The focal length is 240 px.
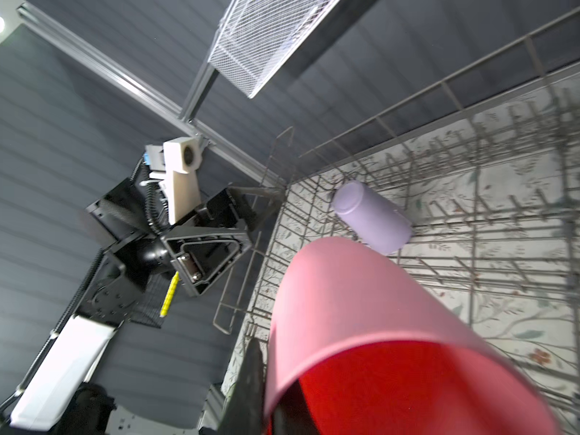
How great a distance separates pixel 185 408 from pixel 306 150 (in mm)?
875

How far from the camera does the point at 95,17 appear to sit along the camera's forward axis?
1.899 ft

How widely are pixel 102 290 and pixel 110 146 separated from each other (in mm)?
614

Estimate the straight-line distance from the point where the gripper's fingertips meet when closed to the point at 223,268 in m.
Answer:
0.143

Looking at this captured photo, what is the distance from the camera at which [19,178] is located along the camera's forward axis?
57.1 cm

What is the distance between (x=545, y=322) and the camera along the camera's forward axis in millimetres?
318

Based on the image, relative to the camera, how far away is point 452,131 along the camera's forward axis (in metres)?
0.523

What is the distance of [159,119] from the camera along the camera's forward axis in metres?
0.798

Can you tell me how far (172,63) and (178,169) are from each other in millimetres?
583

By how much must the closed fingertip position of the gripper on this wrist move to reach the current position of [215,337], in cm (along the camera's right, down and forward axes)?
(-25.6, 34.5, 74.9)

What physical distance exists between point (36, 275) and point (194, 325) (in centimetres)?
45.0

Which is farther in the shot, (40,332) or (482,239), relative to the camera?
(40,332)

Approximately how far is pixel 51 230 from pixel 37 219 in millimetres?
40

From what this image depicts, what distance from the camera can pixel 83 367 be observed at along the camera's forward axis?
0.308m

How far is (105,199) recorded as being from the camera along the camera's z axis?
0.255 metres

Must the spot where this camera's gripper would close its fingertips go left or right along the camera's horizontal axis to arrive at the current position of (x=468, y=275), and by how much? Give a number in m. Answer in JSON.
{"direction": "right", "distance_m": 0.276}

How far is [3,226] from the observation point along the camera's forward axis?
54.6 centimetres

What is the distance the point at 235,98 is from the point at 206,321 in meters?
0.691

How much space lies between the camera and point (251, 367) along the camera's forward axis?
0.077 m

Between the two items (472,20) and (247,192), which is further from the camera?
(472,20)

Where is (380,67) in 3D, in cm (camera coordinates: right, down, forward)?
(18.2, -28.9, 51.3)

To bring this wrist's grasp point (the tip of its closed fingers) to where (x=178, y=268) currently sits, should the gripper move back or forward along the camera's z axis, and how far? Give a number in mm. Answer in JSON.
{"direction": "forward", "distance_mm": 124}

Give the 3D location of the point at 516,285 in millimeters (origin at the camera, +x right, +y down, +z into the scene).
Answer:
(294, 83, 350)

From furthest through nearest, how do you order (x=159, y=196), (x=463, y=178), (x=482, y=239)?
(x=463, y=178)
(x=482, y=239)
(x=159, y=196)

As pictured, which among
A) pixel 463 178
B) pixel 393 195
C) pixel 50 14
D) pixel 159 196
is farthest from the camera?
pixel 50 14

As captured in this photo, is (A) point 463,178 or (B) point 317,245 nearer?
(B) point 317,245

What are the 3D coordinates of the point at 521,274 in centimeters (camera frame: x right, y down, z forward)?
(29.8, 6.8, 34.8)
